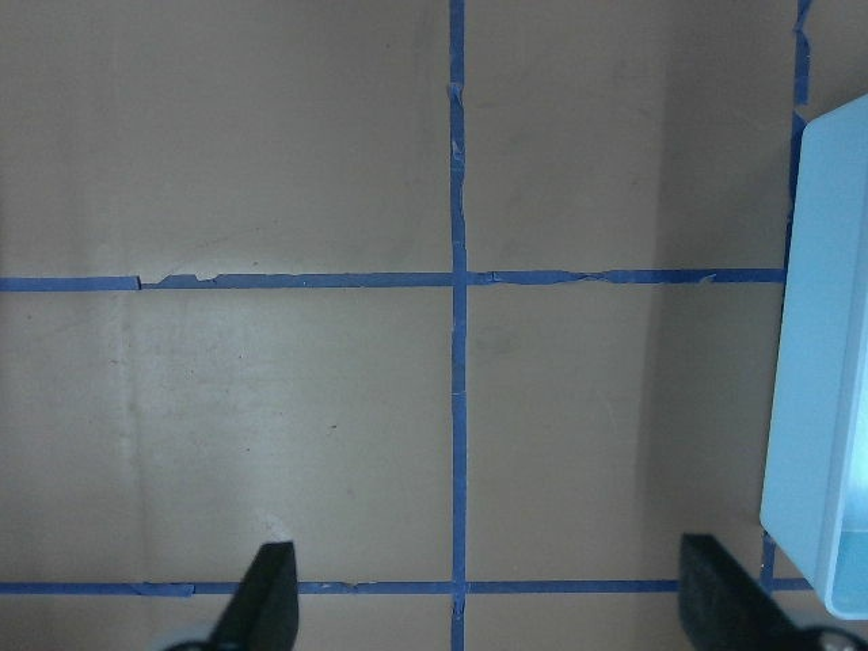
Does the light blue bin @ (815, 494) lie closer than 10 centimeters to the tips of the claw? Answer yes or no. no
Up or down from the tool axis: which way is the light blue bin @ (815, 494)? down
